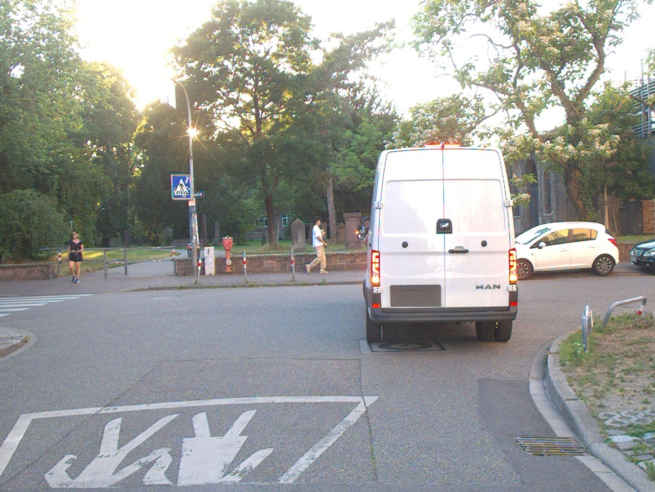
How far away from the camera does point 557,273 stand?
22058mm

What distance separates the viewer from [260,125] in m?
46.0

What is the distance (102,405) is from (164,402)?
572 mm

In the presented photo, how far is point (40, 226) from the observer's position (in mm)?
27857

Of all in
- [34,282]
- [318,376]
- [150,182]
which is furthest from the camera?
[150,182]

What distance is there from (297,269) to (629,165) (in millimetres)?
17147

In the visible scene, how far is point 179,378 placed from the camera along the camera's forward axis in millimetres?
8110

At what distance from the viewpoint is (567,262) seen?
2162 cm

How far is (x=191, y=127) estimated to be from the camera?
41.7 m

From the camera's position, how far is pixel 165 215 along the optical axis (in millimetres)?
66993

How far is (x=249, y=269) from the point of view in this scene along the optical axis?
2603 cm

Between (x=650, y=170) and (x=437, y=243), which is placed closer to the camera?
(x=437, y=243)

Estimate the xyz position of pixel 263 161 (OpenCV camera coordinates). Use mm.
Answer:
(-3478, -4384, 40472)

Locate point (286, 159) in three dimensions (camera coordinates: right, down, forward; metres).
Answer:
(-2.20, -4.45, 40.12)

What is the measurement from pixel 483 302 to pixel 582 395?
288 cm

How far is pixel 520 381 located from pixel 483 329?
268 cm

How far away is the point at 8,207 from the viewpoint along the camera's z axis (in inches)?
1081

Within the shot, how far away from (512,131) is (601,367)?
16.1 meters

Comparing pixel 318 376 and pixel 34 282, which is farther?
pixel 34 282

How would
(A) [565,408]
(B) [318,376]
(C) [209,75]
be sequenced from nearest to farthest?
1. (A) [565,408]
2. (B) [318,376]
3. (C) [209,75]

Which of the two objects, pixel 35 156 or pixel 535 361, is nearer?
pixel 535 361

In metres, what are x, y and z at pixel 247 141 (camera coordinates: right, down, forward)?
(-5.01, -6.24, 46.69)

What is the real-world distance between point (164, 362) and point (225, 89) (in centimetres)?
3452
